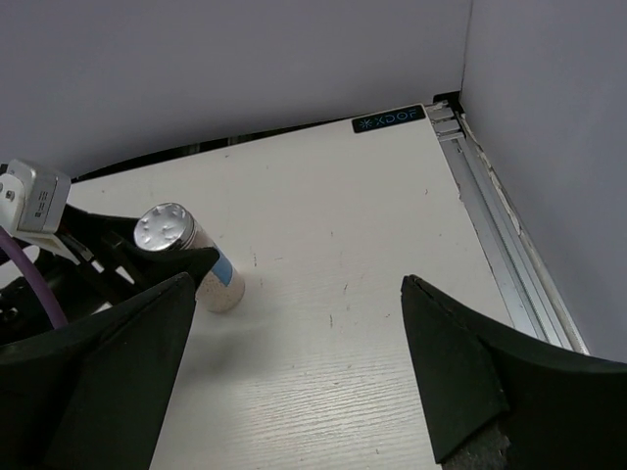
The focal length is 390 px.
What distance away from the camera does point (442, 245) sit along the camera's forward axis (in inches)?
18.04

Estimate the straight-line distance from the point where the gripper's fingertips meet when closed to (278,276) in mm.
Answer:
335

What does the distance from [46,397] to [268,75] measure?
0.575m

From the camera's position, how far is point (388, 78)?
58.4 cm

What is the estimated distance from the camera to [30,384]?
6.3 cm

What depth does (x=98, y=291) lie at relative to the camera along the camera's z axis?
300 mm

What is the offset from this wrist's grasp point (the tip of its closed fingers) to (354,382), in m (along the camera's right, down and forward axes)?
(0.048, 0.130, 0.246)

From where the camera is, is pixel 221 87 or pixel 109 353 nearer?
pixel 109 353

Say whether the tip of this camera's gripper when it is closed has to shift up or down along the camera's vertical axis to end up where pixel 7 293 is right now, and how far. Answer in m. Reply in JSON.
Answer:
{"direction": "down", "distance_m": 0.022}

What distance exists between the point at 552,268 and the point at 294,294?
30.5 cm

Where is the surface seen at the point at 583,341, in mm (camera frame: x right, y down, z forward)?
(290, 108, 407)

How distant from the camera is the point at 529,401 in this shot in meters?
0.063

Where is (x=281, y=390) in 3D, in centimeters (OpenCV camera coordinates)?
(-3.4, 15.9, 40.6)

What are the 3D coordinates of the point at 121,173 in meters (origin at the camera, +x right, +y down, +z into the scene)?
(-0.327, -0.114, 0.649)

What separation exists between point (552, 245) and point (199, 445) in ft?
1.465

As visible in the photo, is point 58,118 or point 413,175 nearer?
point 413,175

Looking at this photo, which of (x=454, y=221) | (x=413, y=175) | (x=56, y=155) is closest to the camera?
(x=454, y=221)

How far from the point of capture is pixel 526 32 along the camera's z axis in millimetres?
398

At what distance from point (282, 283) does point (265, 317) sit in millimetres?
47

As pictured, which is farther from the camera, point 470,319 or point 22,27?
point 22,27

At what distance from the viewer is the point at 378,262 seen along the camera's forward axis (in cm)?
46.3

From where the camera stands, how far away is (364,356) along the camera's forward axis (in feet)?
1.335

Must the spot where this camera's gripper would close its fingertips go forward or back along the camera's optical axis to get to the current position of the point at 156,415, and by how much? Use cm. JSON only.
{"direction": "back", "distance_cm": 3.6}

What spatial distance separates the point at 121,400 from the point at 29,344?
1.00 inches

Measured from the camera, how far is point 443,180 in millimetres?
508

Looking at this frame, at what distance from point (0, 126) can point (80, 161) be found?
0.388 ft

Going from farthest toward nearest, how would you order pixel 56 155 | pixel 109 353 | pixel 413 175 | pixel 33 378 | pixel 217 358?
pixel 56 155 → pixel 413 175 → pixel 217 358 → pixel 109 353 → pixel 33 378
